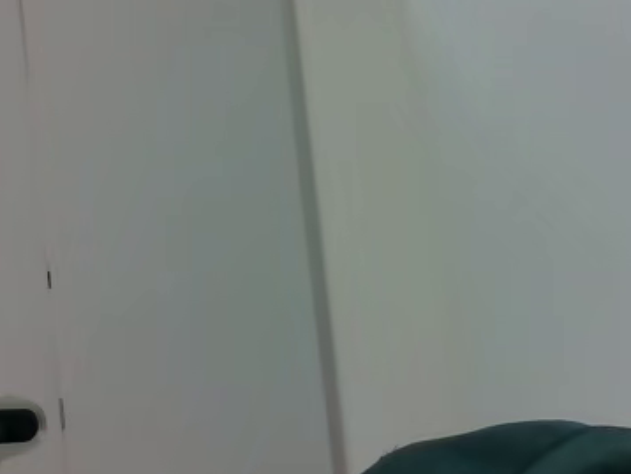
1. Which is nearer in depth, the surface at (475, 90) or the surface at (4, 263)? Answer in a sentence.
The surface at (475, 90) is nearer.
2. How far away does the surface at (34, 337) sit from the point where this was shot? Give it in m. Answer in a sentence.
The surface at (34, 337) sits about 1.46 m away.
3. distance camera the surface at (57, 457)
Give it in m. Tell me briefly.
Around 1.44 m.
4. Depth of the surface at (337, 277) from the viewer? Give it in m. Tell me briefly.
Around 1.45 m.
5. How far would I have to move to get from the surface at (57, 457) to the surface at (78, 198) in a straight line? Give it in m. Tell me briefly.
Just about 0.35 m.
6. Depth to the surface at (78, 198), please. Give it in m. Tell me briefly.
Approximately 1.50 m.
